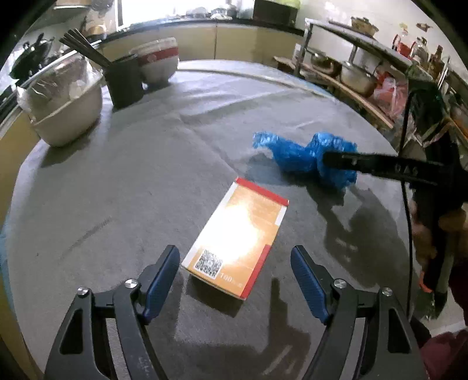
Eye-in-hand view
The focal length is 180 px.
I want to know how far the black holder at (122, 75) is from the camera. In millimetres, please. 229
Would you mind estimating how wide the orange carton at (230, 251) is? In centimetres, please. 4.5
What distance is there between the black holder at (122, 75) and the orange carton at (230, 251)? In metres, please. 0.359
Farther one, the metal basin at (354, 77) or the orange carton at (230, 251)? metal basin
